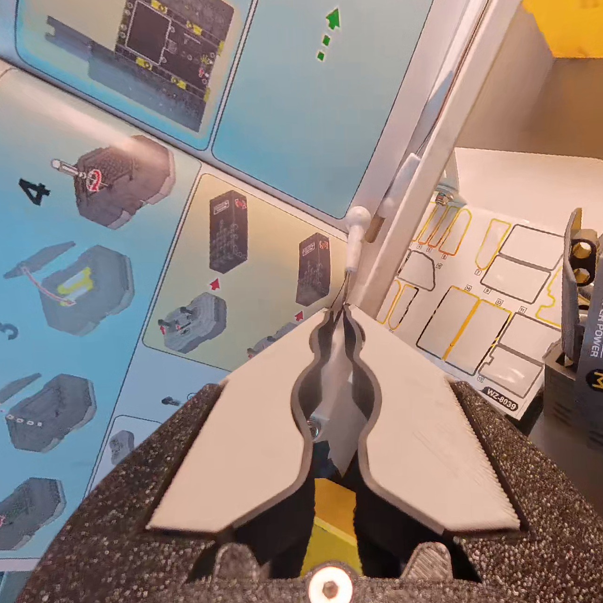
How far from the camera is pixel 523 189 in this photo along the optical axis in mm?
278

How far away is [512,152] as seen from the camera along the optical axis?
0.294 metres

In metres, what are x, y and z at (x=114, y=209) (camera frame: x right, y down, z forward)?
(-0.057, -0.026, 0.129)

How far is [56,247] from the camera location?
127mm

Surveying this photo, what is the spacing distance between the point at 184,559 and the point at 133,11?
0.490 feet

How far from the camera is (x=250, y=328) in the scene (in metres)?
0.146

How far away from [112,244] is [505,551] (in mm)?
133

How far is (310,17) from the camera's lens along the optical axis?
14.2 cm

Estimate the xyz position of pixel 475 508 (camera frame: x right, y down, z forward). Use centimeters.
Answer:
(3.1, 3.7, 5.9)

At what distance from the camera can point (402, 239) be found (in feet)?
0.496

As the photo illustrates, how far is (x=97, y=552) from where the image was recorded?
0.059 metres

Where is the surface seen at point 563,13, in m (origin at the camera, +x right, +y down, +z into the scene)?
(0.167, -0.177, 0.248)

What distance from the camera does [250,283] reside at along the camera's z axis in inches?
5.60

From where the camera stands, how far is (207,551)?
58 millimetres
